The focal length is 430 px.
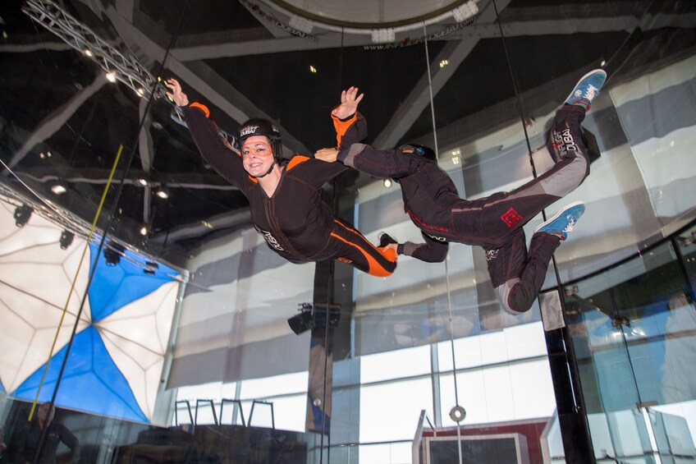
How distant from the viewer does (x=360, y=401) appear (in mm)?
3352

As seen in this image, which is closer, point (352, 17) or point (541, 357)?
point (541, 357)

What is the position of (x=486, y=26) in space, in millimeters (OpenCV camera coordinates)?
(1288, -1910, 4047)

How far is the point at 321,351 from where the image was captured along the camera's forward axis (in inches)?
141

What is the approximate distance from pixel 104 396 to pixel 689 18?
14.9 feet

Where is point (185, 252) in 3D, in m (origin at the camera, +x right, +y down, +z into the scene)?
(-1.38, 0.17, 3.69)

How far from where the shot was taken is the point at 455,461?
2732 mm

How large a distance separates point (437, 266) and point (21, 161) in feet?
10.1

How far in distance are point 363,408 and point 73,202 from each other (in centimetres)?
256

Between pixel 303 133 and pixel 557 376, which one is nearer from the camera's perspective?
pixel 557 376

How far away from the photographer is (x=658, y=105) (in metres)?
2.75

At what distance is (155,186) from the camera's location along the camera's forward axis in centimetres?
354

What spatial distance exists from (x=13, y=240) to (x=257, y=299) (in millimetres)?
1769

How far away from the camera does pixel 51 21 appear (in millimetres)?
2959

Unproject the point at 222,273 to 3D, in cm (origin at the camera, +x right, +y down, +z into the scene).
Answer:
(-110, 36, 381)

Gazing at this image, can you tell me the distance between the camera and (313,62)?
429 cm

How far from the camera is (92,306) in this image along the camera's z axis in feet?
9.89

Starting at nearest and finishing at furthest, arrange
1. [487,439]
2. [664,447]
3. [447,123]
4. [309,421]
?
[664,447] < [487,439] < [309,421] < [447,123]

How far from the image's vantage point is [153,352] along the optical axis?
3.31 m

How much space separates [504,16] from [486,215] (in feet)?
9.05

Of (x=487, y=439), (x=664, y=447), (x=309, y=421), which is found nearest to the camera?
(x=664, y=447)

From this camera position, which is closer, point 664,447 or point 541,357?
point 664,447

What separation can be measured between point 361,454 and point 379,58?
3.60 meters
